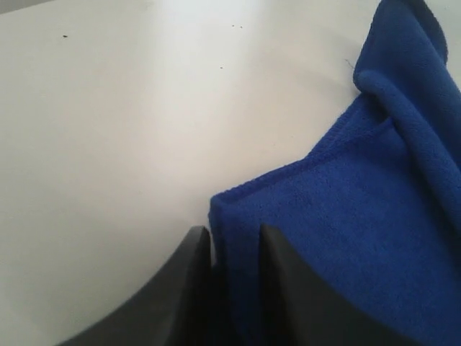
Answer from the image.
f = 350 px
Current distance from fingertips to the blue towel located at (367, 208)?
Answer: 7.5 centimetres
